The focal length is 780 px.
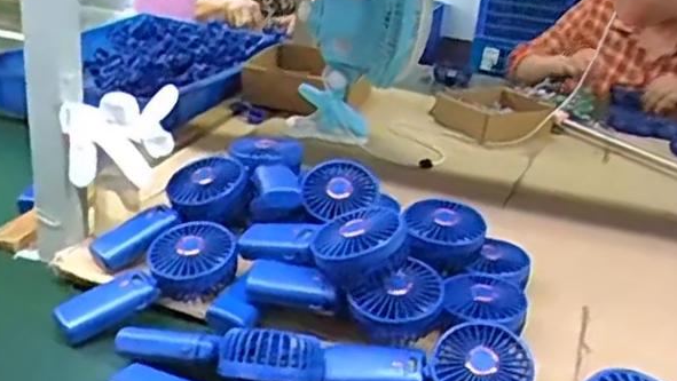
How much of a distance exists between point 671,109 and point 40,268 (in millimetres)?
1381

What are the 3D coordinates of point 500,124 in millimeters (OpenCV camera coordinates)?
(281, -116, 1361)

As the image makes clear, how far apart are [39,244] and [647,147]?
1.01 m

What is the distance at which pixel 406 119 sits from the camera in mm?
1390

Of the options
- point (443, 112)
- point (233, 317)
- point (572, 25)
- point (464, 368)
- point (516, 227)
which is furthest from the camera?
point (572, 25)

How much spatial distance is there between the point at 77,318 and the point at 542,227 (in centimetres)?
58.4

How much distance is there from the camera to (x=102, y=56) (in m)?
1.60

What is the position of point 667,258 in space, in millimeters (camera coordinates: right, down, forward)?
(399, 82, 951)

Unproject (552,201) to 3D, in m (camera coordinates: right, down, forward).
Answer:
(0.307, 0.016, 1.123)

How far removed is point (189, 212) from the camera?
85.9cm

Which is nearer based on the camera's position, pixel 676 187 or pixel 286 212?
pixel 286 212

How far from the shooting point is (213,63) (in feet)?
4.66

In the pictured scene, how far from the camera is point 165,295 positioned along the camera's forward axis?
792 mm

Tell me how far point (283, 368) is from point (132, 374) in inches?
5.26

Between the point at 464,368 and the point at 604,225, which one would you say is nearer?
the point at 464,368

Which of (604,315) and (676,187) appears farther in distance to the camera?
(676,187)

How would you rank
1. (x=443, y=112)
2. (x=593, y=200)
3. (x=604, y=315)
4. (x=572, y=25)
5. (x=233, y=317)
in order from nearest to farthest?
(x=233, y=317) < (x=604, y=315) < (x=593, y=200) < (x=443, y=112) < (x=572, y=25)

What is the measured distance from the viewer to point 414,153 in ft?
4.15

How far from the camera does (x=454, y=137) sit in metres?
1.30

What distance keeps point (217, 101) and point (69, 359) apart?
0.67 m

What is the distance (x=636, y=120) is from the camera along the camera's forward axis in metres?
1.49

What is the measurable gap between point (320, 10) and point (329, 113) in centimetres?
17.1

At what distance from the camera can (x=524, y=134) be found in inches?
54.87
